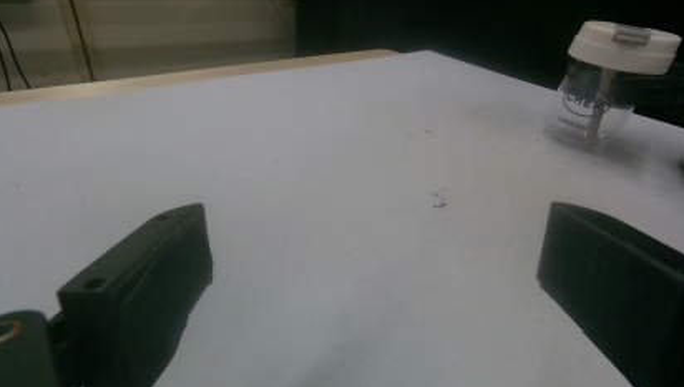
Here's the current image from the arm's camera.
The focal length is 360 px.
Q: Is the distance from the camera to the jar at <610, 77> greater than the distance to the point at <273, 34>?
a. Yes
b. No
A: b.
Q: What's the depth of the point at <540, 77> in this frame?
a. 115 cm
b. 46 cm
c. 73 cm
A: c.
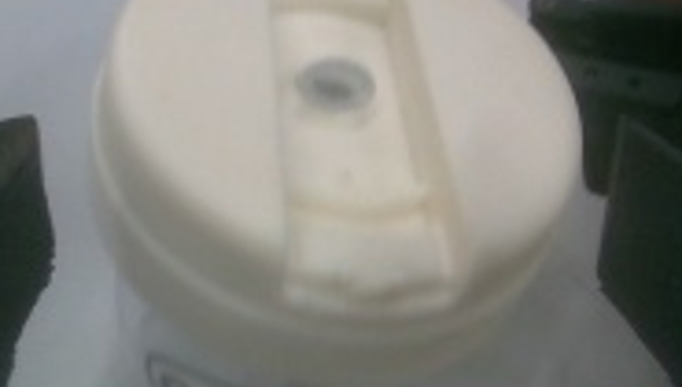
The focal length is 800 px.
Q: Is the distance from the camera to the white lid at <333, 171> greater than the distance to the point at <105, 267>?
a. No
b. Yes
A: a.
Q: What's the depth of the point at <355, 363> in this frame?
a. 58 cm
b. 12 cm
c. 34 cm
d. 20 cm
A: b.
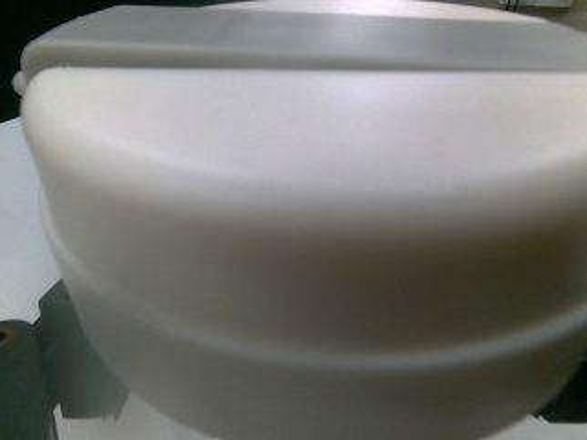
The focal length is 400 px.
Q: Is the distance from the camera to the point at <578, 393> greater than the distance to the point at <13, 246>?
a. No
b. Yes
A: a.
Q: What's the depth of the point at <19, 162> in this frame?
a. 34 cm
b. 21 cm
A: a.
